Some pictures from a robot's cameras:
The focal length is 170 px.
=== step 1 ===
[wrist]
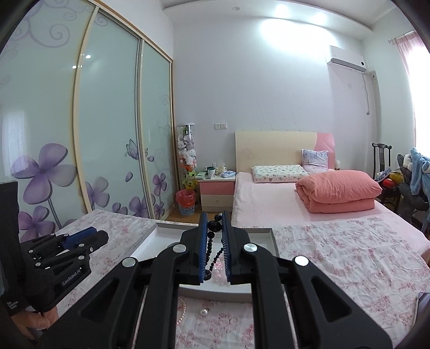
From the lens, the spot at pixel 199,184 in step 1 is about 221 centimeters away.
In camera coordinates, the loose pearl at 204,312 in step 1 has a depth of 20 centimeters.
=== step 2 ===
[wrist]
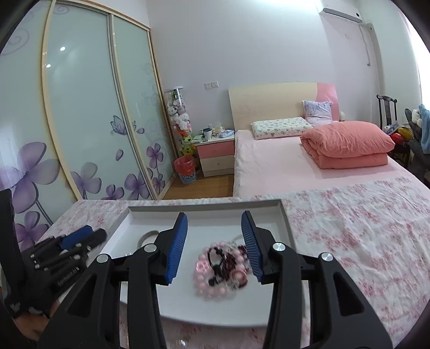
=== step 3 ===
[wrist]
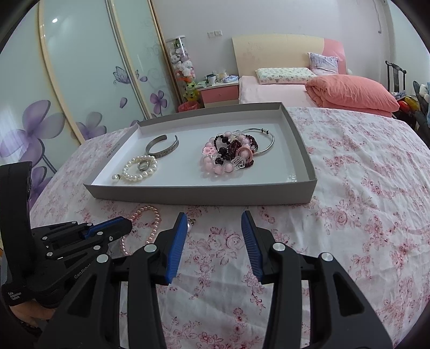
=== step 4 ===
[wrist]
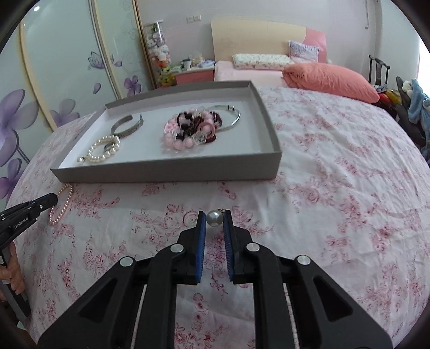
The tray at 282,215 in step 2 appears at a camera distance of 25 centimeters.
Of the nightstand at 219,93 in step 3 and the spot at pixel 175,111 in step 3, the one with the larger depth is the spot at pixel 175,111 in step 3.
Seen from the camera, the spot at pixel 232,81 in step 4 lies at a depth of 27 centimeters.
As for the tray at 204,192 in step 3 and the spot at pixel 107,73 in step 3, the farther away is the spot at pixel 107,73 in step 3.
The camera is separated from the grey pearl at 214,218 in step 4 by 12 centimeters.
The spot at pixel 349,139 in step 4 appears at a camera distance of 19 centimeters.
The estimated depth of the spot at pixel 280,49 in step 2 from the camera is 153 centimeters.
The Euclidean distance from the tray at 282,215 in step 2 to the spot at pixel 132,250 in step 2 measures 28 centimeters.
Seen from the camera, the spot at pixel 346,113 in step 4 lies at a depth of 24 centimeters.
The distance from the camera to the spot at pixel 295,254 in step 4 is 11 centimeters.
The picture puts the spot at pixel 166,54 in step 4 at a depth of 155 centimeters.
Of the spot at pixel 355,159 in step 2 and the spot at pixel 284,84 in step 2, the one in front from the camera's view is the spot at pixel 355,159 in step 2.
